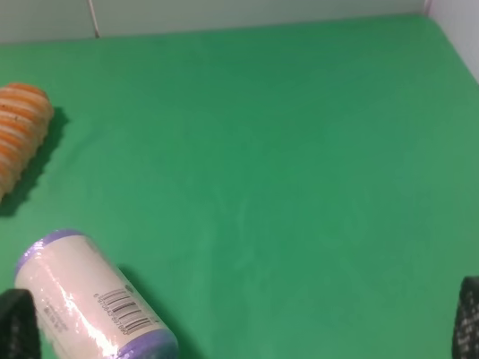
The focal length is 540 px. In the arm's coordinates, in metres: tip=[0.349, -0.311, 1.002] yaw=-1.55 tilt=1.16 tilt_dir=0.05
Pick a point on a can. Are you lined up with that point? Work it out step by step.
Can: pixel (92, 316)
Where the gripper would land if lowered vertically: below the image
Gap right in the image ≈ -0.088 m
Gap up in the image ≈ 0.106 m
Image right, in the arm's axes = (cos(yaw), sin(yaw)) = (cos(-1.55), sin(-1.55)) = (0.021, -1.000)
Image up, in the arm's axes = (-sin(yaw), cos(yaw)) = (1.000, 0.021)
Move = gap right × image right + gap up × image up = -0.088 × (0.021, -1.000) + 0.106 × (1.000, 0.021) = (0.104, 0.090) m
Target = tip + move = (0.349, -0.311) + (0.104, 0.090) = (0.453, -0.221) m
Distance to move = √(0.104² + 0.090²) = 0.138 m
Lined up (within 0.02 m)? 0.138 ≥ 0.02, so no
